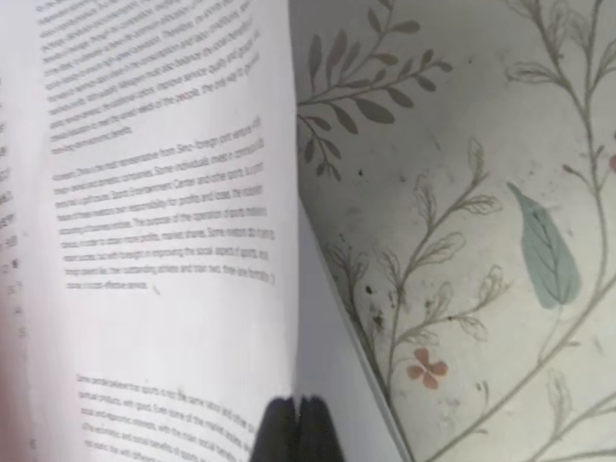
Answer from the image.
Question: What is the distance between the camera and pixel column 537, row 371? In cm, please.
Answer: 16.3

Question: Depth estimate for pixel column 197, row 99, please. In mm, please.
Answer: 193

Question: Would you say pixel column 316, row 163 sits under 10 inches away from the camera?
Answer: yes

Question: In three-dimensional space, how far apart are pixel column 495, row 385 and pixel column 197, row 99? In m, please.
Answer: 0.137

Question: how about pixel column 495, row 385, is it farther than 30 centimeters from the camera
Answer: no

